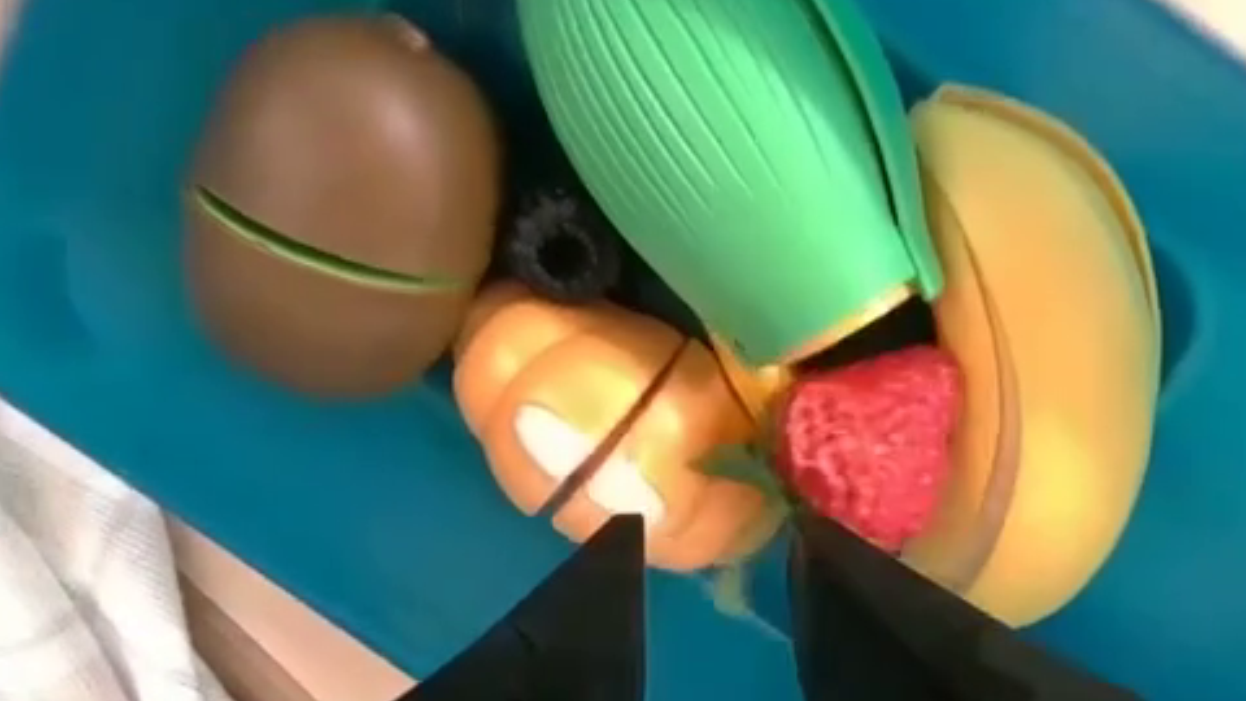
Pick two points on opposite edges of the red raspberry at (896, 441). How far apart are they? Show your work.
Real size ≈ 3.0 cm
Edges: (792, 394), (953, 467)
Size in pixels = √((953 − 792)² + (467 − 394)²) = 177 px
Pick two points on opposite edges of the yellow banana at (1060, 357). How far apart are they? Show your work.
Real size ≈ 3.2 cm
Edges: (954, 354), (1159, 360)
Size in pixels = √((1159 − 954)² + (360 − 354)²) = 205 px
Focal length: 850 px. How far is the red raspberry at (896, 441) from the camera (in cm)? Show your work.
Distance = focal length × real size / size in pixels = 850 × 3.0 / 177 = 14.4 cm
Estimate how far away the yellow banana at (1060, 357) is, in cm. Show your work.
Distance = focal length × real size / size in pixels = 850 × 3.2 / 205 = 13.3 cm
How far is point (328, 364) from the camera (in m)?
0.14
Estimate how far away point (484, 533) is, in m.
0.16
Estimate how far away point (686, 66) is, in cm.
11.6
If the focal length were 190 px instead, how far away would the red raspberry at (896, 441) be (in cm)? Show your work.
Distance = focal length × real size / size in pixels = 190 × 3.0 / 177 = 3.2 cm
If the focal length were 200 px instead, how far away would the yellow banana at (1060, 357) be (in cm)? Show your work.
Distance = focal length × real size / size in pixels = 200 × 3.2 / 205 = 3.1 cm
